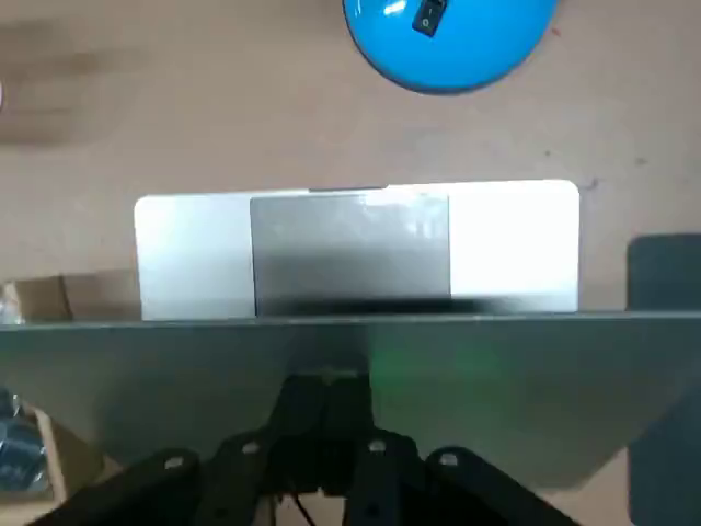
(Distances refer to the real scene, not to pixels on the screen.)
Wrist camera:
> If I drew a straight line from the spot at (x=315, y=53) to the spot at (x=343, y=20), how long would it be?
0.029 metres
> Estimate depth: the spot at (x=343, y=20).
0.288 metres
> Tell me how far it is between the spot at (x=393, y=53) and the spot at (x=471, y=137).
0.076 metres
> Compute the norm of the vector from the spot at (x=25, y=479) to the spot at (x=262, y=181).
0.268 metres
